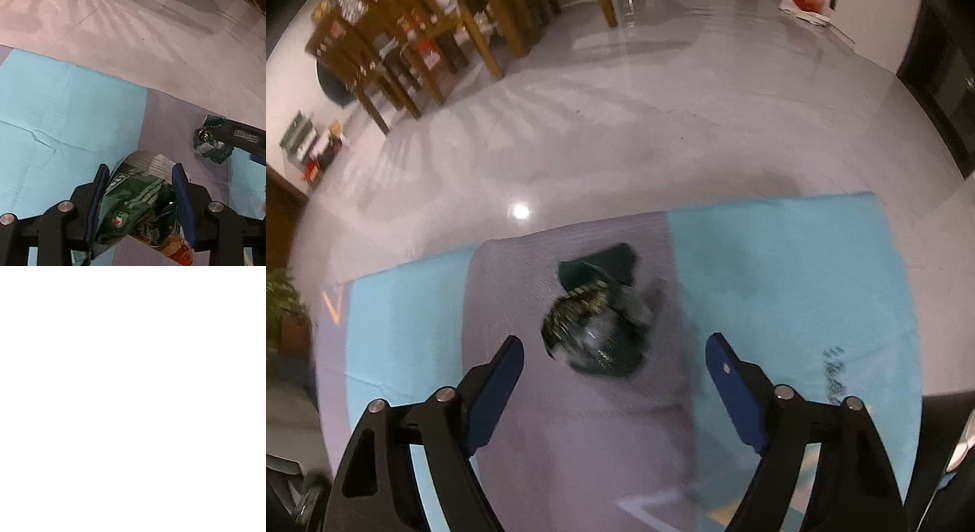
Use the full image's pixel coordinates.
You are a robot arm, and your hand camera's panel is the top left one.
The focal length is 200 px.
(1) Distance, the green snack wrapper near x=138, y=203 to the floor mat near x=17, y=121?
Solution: Roughly 8.1 in.
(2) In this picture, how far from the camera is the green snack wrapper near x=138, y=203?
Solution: That's 3.6 in.
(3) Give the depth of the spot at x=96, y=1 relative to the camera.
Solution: 36.4 in or so.
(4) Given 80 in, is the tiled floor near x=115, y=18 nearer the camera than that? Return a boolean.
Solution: true
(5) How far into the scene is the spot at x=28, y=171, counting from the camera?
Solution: 8.1 in from the camera.
